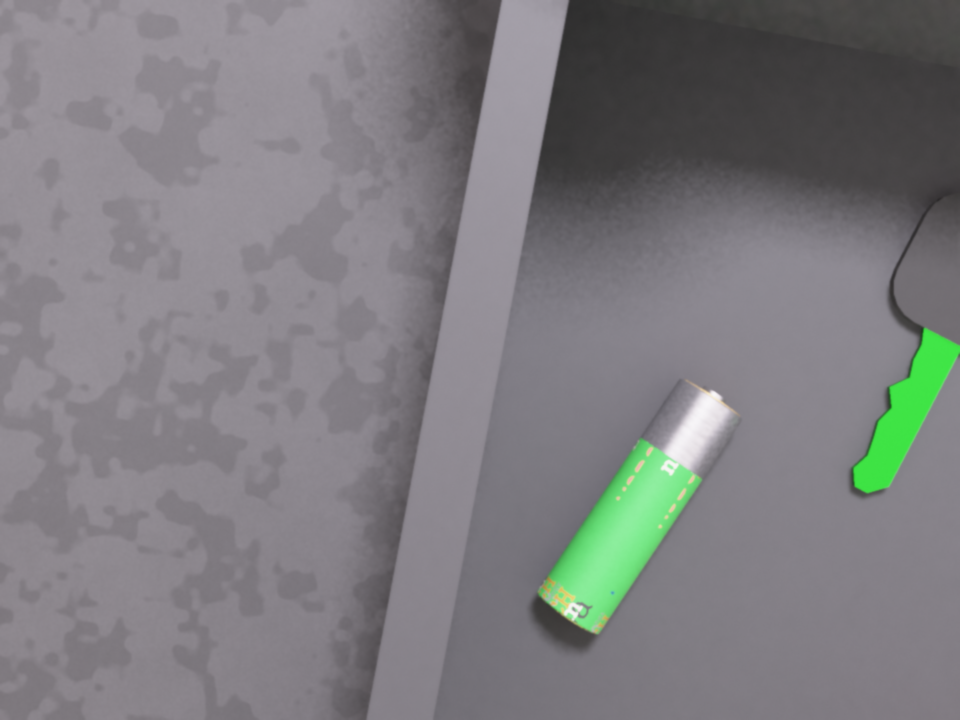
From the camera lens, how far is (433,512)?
10.91 inches

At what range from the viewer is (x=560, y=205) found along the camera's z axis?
1.143 feet

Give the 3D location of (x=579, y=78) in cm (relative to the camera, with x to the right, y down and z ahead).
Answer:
(1.9, -5.5, 34.8)

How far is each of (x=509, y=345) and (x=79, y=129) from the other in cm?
9.5

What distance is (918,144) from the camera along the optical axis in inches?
13.71

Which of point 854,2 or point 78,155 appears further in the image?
point 78,155

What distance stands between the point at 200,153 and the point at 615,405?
96 millimetres

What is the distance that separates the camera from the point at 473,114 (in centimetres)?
35.1

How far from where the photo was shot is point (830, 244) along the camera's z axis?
0.35 metres

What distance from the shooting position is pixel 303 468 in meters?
0.35

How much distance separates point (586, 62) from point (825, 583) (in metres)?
0.11

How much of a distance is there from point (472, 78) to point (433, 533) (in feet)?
0.36

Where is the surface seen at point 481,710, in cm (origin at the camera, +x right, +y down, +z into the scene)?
(0.0, 6.9, 35.0)

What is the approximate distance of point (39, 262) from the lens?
0.35m

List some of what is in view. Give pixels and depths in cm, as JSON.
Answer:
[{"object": "battery", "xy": [639, 505], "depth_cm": 33.5}]

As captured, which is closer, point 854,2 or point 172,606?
point 854,2

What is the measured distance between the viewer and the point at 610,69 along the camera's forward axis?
0.35m
